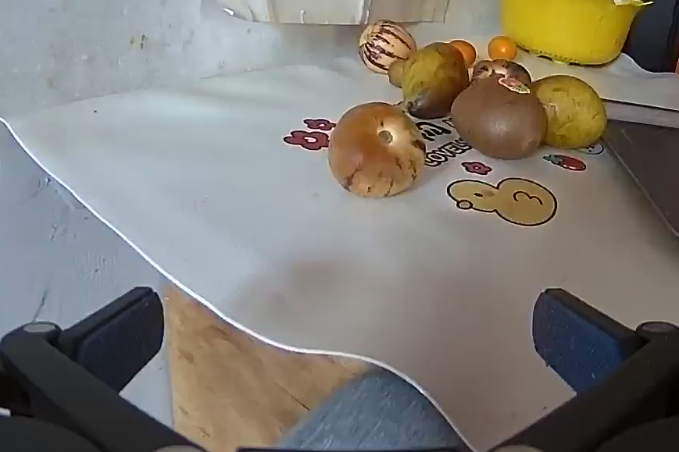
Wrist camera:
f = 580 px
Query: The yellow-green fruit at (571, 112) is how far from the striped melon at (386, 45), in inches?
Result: Around 7.6 in.
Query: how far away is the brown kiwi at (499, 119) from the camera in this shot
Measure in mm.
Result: Around 362 mm.
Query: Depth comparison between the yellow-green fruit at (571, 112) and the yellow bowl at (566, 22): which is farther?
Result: The yellow bowl.
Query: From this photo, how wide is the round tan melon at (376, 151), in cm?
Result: Around 4.8 cm.
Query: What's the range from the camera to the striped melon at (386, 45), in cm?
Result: Around 51.8 cm.
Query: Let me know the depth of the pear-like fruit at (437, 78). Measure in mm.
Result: Around 418 mm.
